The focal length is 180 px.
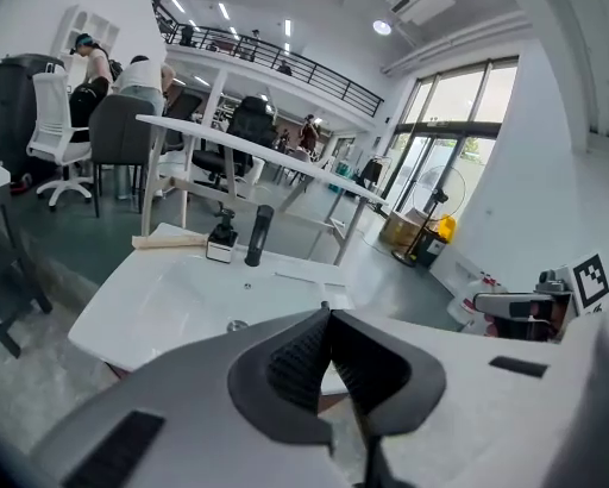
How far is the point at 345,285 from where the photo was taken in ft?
1.931

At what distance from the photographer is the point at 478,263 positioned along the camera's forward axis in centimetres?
170.6

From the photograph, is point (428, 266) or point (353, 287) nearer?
point (353, 287)

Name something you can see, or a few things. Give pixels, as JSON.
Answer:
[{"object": "sink", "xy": [157, 304]}]

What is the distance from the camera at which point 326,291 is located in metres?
0.538

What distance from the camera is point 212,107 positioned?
420.8 centimetres

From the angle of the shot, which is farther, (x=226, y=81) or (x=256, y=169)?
(x=226, y=81)

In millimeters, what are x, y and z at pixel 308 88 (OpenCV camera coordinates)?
(4, -4558, 4182)

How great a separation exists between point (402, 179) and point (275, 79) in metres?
4.634

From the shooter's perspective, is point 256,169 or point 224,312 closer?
point 224,312

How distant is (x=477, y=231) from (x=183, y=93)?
3.569 meters

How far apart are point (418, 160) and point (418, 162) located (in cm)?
8.9

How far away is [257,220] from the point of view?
450 mm

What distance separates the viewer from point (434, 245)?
2.230 m

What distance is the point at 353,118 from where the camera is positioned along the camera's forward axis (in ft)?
15.876

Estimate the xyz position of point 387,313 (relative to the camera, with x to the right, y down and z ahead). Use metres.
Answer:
(0.635, 0.563, 1.293)

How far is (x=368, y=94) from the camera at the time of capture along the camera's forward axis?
4555mm

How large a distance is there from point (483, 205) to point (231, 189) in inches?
116.25
